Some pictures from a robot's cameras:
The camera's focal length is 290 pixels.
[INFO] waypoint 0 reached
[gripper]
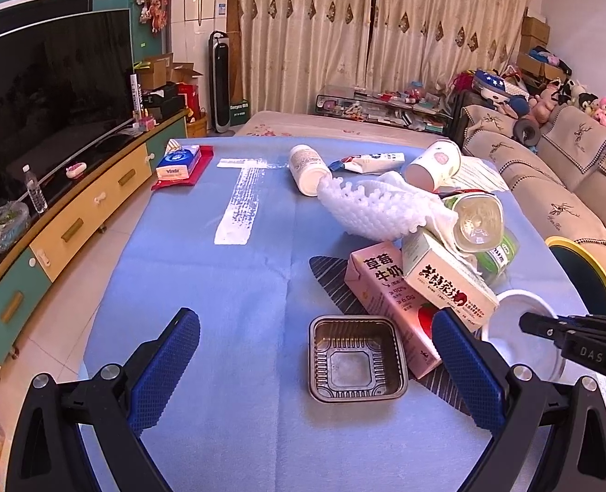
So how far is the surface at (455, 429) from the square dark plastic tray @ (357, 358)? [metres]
0.105
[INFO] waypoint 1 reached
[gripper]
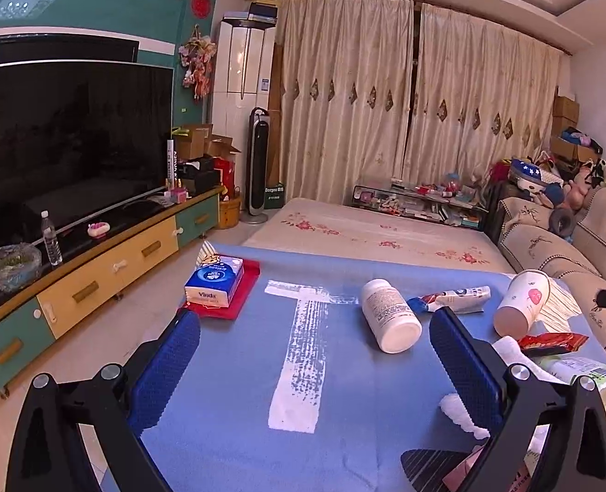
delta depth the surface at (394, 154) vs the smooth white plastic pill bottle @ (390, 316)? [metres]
2.359
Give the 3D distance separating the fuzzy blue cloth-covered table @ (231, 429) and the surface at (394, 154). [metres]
2.833
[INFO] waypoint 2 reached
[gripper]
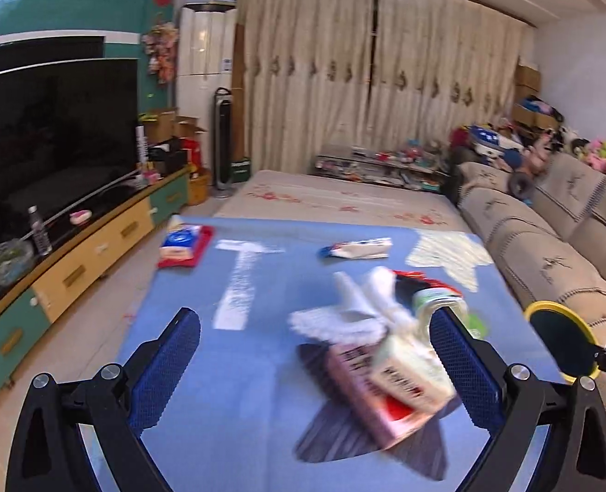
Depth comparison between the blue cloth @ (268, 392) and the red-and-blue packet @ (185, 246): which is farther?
red-and-blue packet
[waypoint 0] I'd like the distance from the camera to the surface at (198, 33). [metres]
1.813
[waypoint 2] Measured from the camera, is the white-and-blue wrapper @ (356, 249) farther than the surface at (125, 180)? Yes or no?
no
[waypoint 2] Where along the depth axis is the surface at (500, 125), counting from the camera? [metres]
2.172
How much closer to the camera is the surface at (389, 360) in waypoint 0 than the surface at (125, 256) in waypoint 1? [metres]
1.051
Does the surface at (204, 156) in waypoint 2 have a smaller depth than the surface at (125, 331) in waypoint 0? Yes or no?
no
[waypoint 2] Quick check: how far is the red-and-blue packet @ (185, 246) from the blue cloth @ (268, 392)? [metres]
0.272
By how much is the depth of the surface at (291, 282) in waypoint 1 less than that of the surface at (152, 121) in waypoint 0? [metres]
1.206
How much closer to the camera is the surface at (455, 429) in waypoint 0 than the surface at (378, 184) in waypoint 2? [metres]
2.339
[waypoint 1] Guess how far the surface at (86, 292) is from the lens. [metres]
1.019
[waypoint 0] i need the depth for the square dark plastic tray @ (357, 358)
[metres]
0.215
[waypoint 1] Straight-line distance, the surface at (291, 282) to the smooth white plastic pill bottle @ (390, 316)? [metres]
0.148
